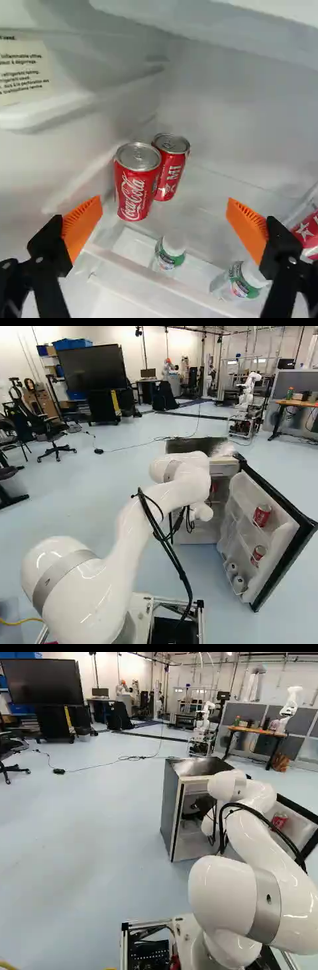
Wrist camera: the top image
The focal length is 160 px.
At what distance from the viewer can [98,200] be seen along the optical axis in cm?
17.2

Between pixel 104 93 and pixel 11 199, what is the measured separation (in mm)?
120

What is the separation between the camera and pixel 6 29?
0.080 metres

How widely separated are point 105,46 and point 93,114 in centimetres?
6.2

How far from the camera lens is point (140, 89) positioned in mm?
241

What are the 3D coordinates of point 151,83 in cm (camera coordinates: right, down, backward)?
(-1.2, -12.6, -27.2)

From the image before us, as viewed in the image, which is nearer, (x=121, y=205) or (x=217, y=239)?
(x=121, y=205)

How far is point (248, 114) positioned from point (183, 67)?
154 millimetres

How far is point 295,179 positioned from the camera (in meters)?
0.321

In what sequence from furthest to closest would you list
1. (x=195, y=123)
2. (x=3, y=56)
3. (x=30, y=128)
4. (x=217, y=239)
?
1. (x=217, y=239)
2. (x=195, y=123)
3. (x=30, y=128)
4. (x=3, y=56)

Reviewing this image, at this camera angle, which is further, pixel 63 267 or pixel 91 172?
pixel 91 172

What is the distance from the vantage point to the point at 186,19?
6.8 cm

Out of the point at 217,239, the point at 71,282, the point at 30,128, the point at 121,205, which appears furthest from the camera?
the point at 217,239

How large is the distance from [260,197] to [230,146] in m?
0.156

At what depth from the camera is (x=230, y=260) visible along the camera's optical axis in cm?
36.0

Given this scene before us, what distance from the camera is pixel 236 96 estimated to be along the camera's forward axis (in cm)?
29.6

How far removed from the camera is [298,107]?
0.266 metres

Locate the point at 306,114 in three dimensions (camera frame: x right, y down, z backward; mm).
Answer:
(260, -78, -266)

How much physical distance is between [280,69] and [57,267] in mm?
378

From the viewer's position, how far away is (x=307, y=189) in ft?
1.053

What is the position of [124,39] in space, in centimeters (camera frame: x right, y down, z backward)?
(-3.6, -12.2, -16.8)

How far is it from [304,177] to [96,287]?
0.477 meters

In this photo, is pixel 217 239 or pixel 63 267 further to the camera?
pixel 217 239
